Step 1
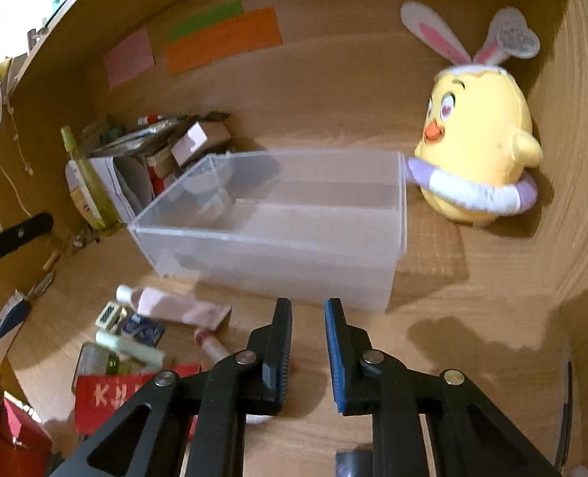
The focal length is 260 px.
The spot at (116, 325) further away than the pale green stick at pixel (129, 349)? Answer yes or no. Yes.
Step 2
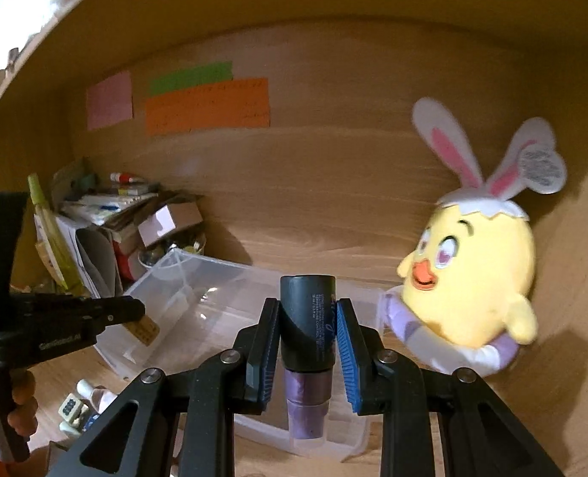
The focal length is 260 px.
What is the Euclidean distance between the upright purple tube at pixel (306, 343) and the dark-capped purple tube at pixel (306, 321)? Approximately 10 mm.
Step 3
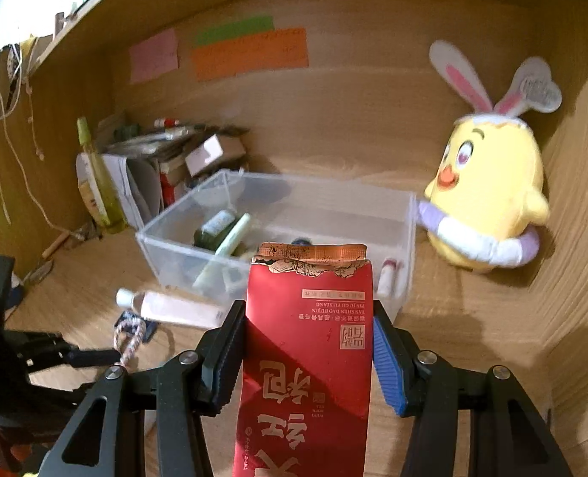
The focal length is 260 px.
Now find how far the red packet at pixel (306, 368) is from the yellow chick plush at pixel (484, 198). Approximately 217 mm.
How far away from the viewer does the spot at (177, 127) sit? Approximately 405 mm.
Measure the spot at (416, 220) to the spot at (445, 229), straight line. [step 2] Approximately 105 mm.
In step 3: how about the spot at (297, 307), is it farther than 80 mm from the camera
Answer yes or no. Yes.
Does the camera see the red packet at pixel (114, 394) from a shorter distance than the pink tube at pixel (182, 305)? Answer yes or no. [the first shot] Yes.
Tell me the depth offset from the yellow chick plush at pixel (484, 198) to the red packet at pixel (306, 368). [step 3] Approximately -101 mm.
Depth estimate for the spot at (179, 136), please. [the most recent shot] Approximately 347 mm.
